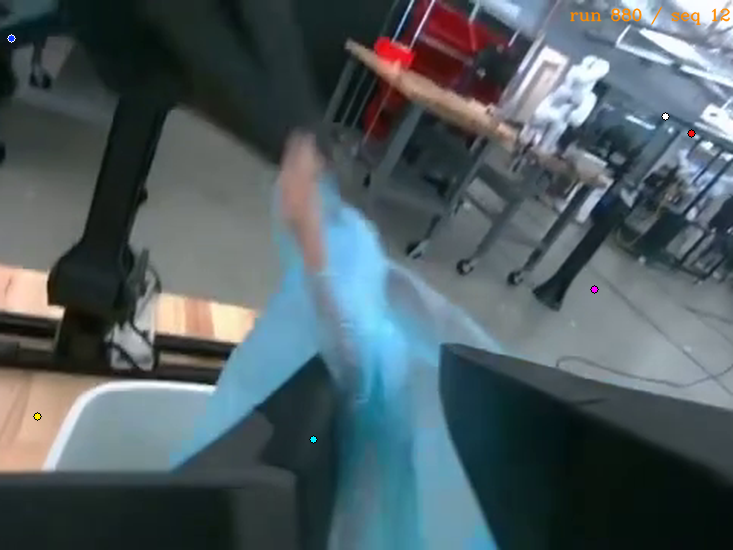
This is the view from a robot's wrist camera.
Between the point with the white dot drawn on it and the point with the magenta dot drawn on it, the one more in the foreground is the point with the magenta dot drawn on it.
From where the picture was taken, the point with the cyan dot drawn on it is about 0.07 m away.
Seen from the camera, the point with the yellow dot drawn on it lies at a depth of 0.51 m.
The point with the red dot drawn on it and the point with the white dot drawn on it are 0.37 m apart.
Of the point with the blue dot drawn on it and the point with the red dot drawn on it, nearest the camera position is the point with the blue dot drawn on it.
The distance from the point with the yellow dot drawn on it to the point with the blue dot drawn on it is 0.50 m.
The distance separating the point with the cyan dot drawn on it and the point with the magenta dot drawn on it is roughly 5.08 m.
